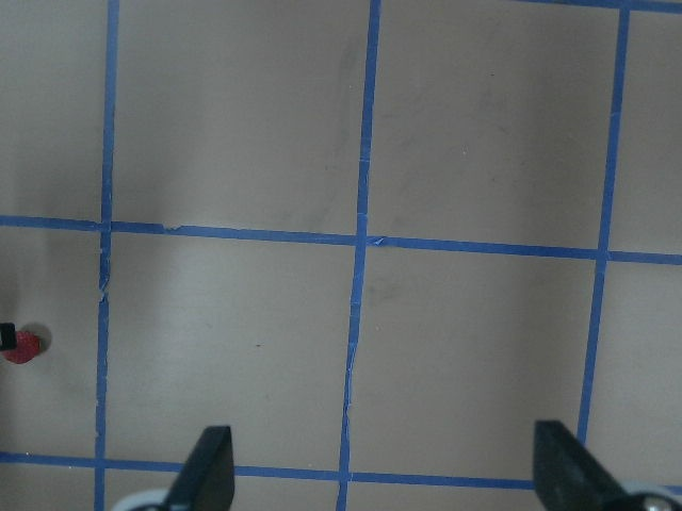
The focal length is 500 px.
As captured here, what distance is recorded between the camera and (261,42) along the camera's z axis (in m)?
0.456

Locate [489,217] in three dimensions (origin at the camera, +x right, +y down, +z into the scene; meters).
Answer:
(0.140, -0.038, 0.473)

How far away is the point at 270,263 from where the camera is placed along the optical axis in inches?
18.61

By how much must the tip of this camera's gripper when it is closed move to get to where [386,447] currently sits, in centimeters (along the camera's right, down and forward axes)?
(3.1, 13.1, 32.9)

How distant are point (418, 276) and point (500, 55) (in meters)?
0.220

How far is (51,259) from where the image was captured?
469 millimetres

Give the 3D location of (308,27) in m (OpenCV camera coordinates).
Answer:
(-0.031, -0.212, 0.456)

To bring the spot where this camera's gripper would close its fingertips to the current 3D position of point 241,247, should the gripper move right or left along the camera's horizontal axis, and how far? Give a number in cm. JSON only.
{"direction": "left", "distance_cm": 10.8}

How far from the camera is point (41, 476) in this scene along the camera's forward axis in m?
0.486

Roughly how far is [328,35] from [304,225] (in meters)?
0.176

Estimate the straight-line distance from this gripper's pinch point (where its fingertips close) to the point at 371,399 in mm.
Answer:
335

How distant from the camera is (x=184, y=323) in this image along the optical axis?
0.476m

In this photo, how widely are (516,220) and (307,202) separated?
7.88 inches

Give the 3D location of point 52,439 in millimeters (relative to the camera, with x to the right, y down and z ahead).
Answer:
(-284, 178, 483)

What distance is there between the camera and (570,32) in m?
0.459

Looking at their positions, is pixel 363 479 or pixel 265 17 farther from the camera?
pixel 363 479

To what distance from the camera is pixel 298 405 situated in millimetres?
484

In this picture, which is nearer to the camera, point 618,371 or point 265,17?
point 265,17

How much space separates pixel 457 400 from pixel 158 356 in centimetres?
29.5

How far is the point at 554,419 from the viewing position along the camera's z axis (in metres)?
0.489

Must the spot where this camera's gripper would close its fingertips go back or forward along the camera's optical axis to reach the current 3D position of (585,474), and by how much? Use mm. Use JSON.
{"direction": "back", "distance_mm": 46}

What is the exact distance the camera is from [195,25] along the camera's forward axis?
45.4cm

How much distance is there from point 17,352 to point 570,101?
0.563 meters

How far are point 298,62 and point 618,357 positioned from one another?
41.9 centimetres
